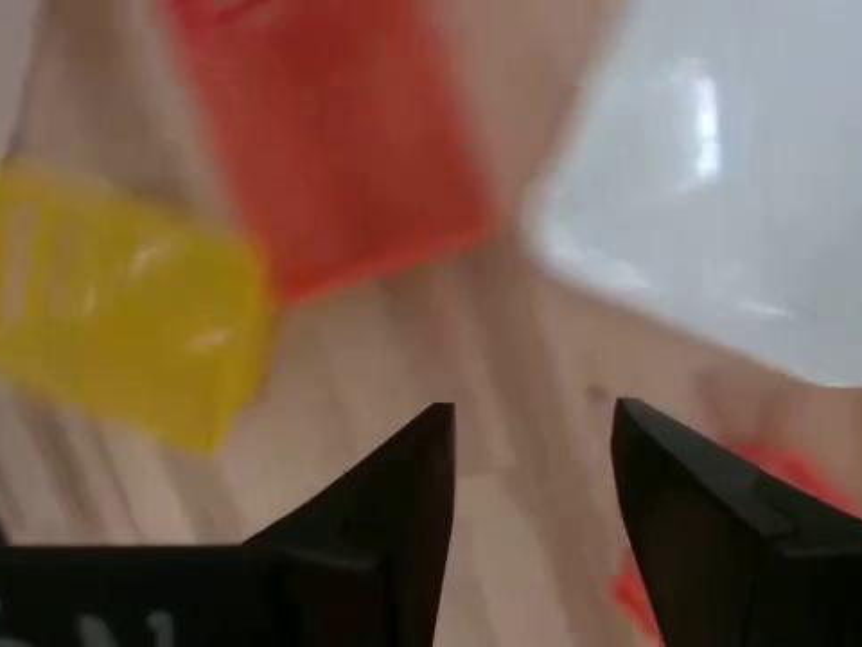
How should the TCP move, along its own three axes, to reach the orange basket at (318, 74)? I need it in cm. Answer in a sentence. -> Move 9.7 centimetres left, 7.3 centimetres up and 24.4 centimetres forward.
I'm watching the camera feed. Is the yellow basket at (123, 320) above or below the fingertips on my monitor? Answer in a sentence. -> The yellow basket at (123, 320) appears above the fingertips in the photo.
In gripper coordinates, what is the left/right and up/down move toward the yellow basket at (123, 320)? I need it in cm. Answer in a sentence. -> The in-plane displacement from the gripper axis to the yellow basket at (123, 320) amounts to 22.1 centimetres left and 6.1 centimetres down.
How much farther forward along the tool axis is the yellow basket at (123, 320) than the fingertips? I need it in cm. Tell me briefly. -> Roughly 22.4 centimetres.
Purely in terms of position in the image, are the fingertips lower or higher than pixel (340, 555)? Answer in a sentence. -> The fingertips are higher in the image.
